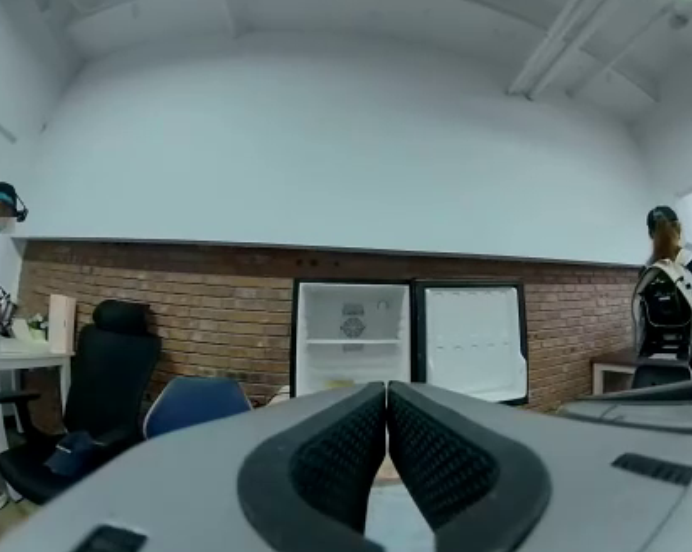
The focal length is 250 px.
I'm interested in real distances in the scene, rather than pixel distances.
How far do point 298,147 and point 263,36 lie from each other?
1.179 metres

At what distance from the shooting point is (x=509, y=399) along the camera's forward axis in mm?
730

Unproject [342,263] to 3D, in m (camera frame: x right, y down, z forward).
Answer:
(-0.019, -0.066, 1.352)

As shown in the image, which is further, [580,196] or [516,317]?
[580,196]

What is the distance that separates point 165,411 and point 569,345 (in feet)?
7.467

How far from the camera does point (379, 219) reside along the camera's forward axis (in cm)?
125.7

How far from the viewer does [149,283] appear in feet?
4.292

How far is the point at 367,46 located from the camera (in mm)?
1462

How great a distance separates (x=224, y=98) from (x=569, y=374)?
292.2cm

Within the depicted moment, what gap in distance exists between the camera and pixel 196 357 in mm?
1253

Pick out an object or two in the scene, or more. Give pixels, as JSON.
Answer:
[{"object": "black chair", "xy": [111, 362]}]

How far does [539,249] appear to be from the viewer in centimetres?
126.8

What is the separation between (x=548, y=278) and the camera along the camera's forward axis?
4.582ft

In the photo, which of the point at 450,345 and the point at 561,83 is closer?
the point at 450,345

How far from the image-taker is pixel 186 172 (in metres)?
1.262

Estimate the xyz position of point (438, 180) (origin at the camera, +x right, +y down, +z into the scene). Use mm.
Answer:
(513, -535, 1304)

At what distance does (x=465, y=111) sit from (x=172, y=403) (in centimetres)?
226.7

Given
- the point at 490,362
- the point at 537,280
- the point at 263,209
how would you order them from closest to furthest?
the point at 490,362 → the point at 263,209 → the point at 537,280
